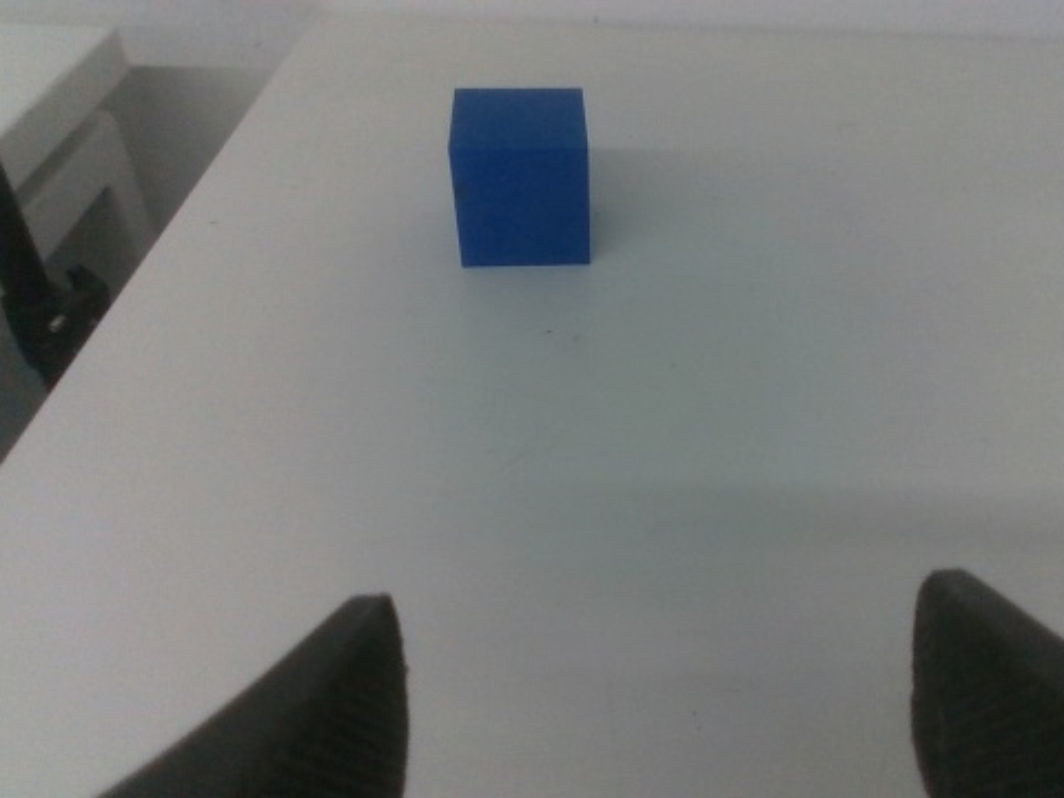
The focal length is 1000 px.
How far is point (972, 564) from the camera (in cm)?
28.0
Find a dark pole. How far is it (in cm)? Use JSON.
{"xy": [52, 313], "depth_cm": 45.7}
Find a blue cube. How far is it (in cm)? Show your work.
Position in the image: (515, 125)
Edges: (517, 90), (522, 265)
Apparent size = sqrt((522 - 517)^2 + (265 - 90)^2) = 175 px
Actual size ≈ 6.8 cm
Distance = focal length * actual size / apparent size = 1000 * 6.8 / 175 = 38.9 cm
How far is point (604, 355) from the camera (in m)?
0.352
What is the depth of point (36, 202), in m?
0.509
